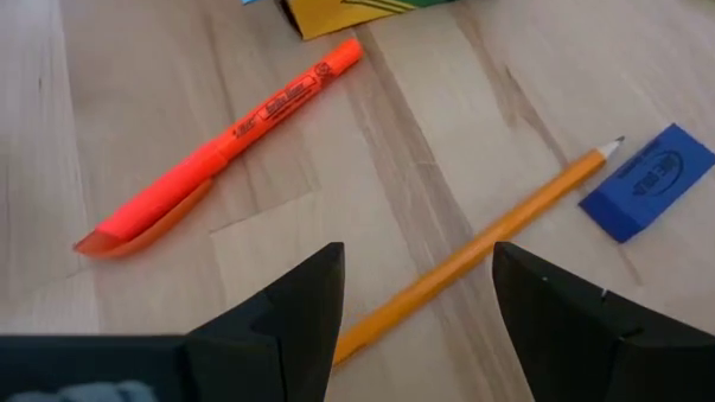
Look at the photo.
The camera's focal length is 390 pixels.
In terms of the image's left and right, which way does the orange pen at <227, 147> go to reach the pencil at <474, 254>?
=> right
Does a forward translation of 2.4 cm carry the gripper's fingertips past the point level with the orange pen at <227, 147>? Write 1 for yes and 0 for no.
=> 0
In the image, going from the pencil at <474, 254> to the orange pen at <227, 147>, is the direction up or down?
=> up
